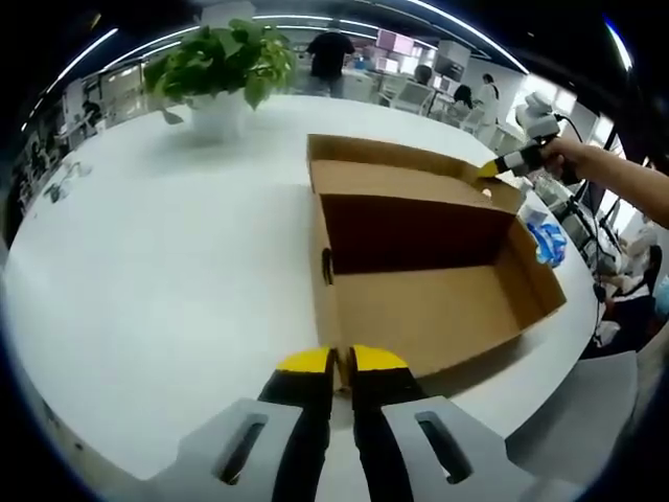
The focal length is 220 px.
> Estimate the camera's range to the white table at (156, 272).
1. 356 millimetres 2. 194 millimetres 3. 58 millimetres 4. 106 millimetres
2
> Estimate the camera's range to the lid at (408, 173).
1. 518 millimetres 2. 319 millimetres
2
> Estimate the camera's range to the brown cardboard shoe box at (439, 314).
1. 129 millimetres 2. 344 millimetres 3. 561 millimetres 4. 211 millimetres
4
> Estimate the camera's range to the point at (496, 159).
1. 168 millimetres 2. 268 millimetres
2
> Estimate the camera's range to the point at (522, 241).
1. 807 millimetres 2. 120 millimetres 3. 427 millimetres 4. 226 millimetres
4
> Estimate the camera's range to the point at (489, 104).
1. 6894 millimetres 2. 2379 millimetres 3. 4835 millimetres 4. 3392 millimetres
2
